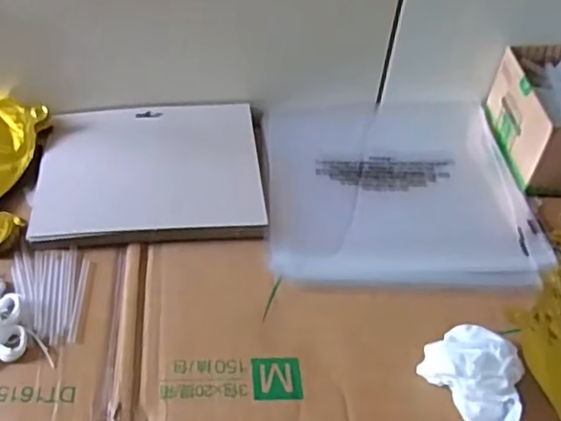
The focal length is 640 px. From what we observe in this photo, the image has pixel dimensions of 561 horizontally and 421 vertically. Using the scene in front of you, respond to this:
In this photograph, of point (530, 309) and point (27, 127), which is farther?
point (27, 127)

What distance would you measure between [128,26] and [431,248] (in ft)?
1.247

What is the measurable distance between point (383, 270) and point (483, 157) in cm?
17.2

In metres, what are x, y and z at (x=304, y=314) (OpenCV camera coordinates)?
(0.016, 0.078, 0.482)

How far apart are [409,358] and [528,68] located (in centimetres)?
29.7

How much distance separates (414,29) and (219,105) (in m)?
0.247

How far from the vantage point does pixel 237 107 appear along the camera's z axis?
0.636m

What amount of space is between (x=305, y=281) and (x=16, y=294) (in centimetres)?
22.5

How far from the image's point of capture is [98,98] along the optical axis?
61.6 centimetres

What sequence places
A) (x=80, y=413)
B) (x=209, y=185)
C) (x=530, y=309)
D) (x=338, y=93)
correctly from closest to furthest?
1. (x=80, y=413)
2. (x=530, y=309)
3. (x=209, y=185)
4. (x=338, y=93)

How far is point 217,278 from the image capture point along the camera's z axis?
49.8 centimetres

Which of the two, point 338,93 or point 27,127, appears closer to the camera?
point 27,127

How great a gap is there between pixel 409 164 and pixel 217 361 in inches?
10.60

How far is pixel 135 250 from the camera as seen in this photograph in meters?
0.514

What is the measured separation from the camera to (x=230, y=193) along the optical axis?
1.811ft

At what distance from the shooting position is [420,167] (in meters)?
0.604

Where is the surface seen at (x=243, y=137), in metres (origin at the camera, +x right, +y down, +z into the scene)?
(-0.037, -0.066, 0.598)

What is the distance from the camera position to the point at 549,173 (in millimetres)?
575

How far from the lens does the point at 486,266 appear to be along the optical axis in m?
0.524

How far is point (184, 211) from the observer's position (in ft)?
1.777

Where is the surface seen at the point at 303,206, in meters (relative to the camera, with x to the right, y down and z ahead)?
(0.017, -0.002, 0.554)

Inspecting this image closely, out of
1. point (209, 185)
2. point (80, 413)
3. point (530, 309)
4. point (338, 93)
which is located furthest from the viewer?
point (338, 93)
